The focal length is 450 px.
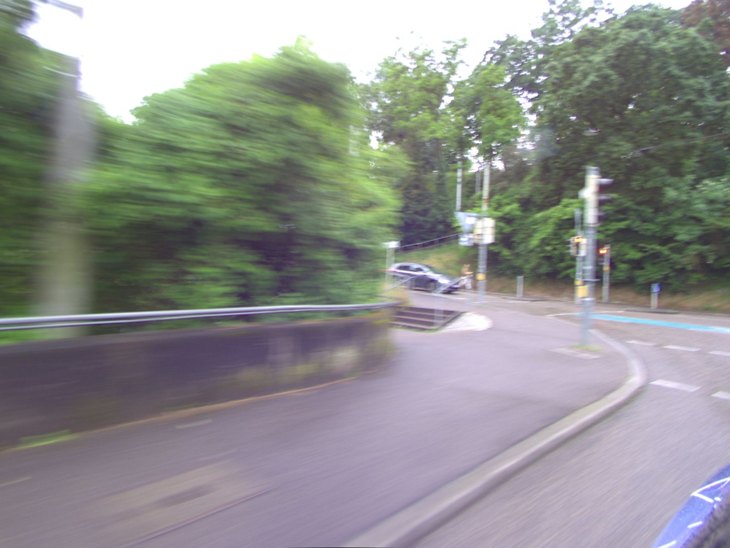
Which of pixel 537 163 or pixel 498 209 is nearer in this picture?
pixel 498 209

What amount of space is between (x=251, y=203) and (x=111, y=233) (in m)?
1.48

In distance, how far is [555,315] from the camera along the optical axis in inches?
528

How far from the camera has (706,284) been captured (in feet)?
85.6

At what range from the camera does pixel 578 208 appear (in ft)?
90.1

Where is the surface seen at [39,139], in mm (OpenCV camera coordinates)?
(-3003, -1186, 4016)

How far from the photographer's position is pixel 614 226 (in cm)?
2758

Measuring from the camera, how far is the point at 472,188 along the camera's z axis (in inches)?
1641

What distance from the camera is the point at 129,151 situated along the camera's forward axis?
13.6 ft

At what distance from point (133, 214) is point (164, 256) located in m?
1.76

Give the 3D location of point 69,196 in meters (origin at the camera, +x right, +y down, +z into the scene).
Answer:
(-2.68, -0.67, 3.96)

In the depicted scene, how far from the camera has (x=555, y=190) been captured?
3072cm

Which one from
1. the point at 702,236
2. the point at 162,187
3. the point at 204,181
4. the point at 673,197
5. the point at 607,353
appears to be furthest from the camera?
the point at 702,236

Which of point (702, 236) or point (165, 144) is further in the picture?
point (702, 236)

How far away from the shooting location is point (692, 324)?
44.5ft

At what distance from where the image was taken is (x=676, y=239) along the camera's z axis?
27.2 meters

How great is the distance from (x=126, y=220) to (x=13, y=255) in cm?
115

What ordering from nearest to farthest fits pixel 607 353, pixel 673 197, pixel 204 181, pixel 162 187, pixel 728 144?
pixel 162 187 < pixel 204 181 < pixel 607 353 < pixel 673 197 < pixel 728 144

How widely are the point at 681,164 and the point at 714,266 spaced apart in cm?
736

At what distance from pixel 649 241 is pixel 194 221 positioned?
2727cm

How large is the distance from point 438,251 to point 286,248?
32599mm

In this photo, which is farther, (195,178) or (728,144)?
(728,144)

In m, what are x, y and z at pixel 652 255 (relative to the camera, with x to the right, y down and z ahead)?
(17.23, -1.06, 28.10)
